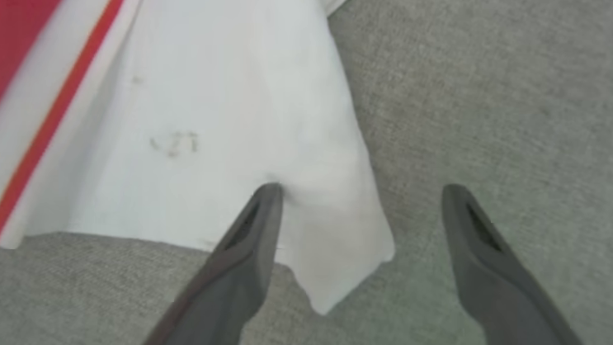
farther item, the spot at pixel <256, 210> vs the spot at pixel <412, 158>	spot at pixel <412, 158>
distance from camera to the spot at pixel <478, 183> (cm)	11.8
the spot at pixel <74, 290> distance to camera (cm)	13.3
